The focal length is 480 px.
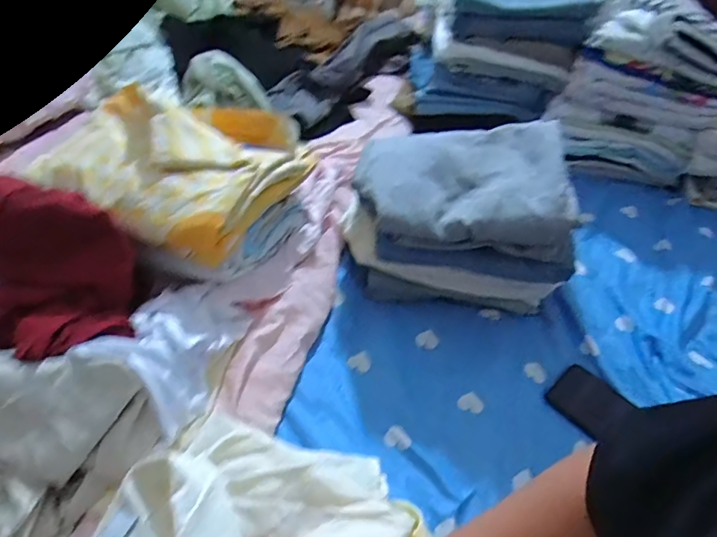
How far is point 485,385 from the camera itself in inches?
24.62

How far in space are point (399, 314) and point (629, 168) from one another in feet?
1.988

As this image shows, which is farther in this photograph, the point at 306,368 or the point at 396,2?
the point at 396,2

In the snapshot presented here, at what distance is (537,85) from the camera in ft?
3.073

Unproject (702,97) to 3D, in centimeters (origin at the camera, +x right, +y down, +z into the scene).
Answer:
(60.1, -29.9, 84.7)

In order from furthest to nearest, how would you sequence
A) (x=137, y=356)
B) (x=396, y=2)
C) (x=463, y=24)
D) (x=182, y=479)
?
1. (x=396, y=2)
2. (x=463, y=24)
3. (x=137, y=356)
4. (x=182, y=479)

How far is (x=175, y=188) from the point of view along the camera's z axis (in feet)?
1.892

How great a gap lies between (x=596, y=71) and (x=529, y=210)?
18.89 inches

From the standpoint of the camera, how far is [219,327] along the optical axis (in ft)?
1.845

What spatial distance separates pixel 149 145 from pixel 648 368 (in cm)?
72.4

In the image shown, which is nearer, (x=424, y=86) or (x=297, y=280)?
(x=297, y=280)

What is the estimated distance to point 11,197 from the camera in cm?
52.5

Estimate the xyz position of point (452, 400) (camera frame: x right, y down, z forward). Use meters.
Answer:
(0.117, 0.165, 0.605)

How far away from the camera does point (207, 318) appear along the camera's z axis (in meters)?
0.576

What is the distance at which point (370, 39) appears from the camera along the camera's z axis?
1270 millimetres

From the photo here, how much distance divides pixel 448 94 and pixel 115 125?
25.30 inches

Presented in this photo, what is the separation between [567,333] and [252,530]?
49.3 centimetres

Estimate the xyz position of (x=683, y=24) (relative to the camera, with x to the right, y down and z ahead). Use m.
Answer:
(0.515, -0.388, 0.769)

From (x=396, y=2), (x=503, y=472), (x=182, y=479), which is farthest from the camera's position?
(x=396, y=2)

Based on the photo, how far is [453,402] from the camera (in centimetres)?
60.3

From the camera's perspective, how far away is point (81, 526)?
1.487ft

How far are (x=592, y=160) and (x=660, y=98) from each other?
0.155 meters
